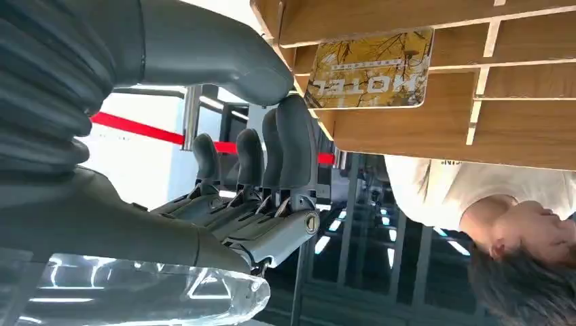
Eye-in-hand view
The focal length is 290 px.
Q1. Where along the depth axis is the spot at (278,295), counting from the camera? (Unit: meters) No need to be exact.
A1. 3.53 meters

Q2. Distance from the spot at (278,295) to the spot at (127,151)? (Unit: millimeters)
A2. 2398 millimeters

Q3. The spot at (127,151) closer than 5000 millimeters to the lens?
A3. yes

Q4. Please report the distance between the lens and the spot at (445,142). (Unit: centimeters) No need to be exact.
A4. 20 centimeters

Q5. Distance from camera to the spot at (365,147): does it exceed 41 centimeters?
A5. no

